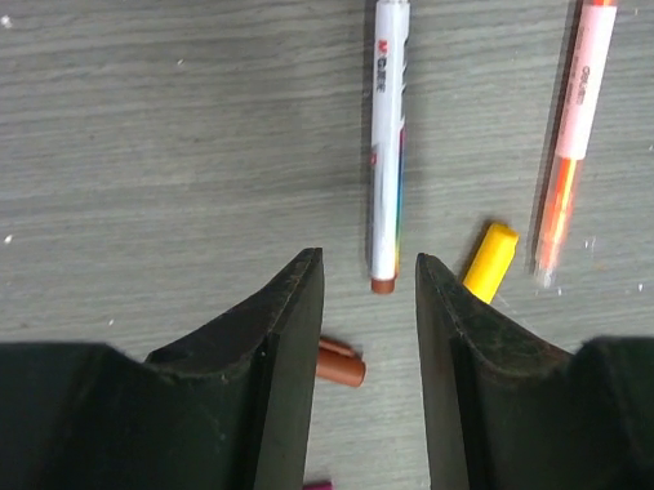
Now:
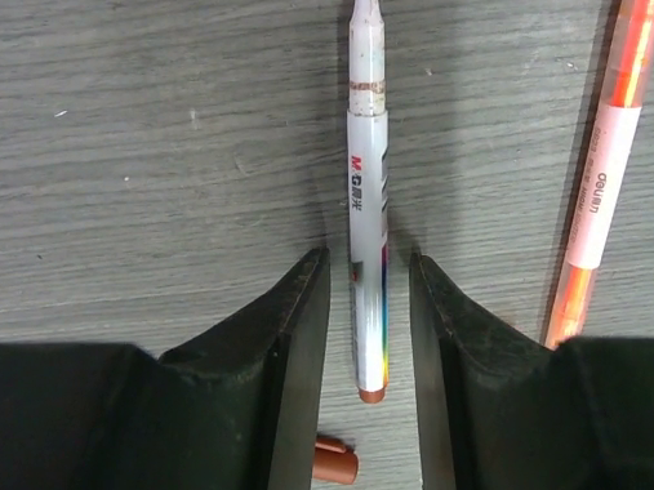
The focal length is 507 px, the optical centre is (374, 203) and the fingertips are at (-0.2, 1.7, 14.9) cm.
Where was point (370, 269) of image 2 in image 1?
[389, 150]
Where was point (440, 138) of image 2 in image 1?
[451, 36]
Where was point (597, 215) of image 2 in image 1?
[582, 107]
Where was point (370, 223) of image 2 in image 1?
[391, 104]
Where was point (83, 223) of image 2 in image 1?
[135, 105]
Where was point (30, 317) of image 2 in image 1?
[74, 201]
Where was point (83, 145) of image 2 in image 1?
[146, 27]
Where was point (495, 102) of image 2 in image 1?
[498, 5]
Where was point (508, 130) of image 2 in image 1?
[508, 32]
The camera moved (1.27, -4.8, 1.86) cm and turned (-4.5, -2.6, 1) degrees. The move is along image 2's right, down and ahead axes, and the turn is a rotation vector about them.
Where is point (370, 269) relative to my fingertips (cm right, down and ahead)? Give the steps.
In image 1: (389, 150)
Lens distortion: small
With the camera's turn undone = (389, 150) rotated by (4.5, 2.6, -1) degrees = (411, 109)
Shift in y = 109 - 269 = -160 px
Pixels from centre = 109 - 203 = -94 px
Depth = (focal length * move down - pixels from centre * move ahead) / shift = (507 * (-4.8) - (-94) * 1.86) / (-160) = (-2433.6 - (-174.84)) / (-160) = -2258.76 / (-160) = 14.1 cm
Right of the camera = (x - centre x) * depth / focal length = (370 - 374) * 14.1 / 507 = -0.1 cm
Down from the camera = (y - centre y) * depth / focal length = (269 - 203) * 14.1 / 507 = 1.8 cm
From the fingertips = (right, down, depth) - fingertips = (-0.1, 1.8, 14.1) - (-0.2, 1.7, 14.9) = (0.1, 0.1, -0.8) cm
Between the fingers? yes
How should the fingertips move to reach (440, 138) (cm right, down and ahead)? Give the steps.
In image 1: (451, 36)
Lens distortion: small
With the camera's turn undone = (451, 36) rotated by (4.5, 2.6, -1) degrees = (474, -13)
Shift in y = -13 - 138 = -151 px
Pixels from centre = -13 - 203 = -216 px
Depth = (focal length * move down - pixels from centre * move ahead) / shift = (507 * (-4.8) - (-216) * 1.86) / (-151) = (-2433.6 - (-401.76)) / (-151) = -2031.84 / (-151) = 13.5 cm
Right of the camera = (x - centre x) * depth / focal length = (440 - 374) * 13.5 / 507 = 1.8 cm
Down from the camera = (y - centre y) * depth / focal length = (138 - 203) * 13.5 / 507 = -1.7 cm
From the fingertips = (right, down, depth) - fingertips = (1.8, -1.7, 13.5) - (-0.2, 1.7, 14.9) = (2.0, -3.4, -1.4) cm
Between the fingers? no
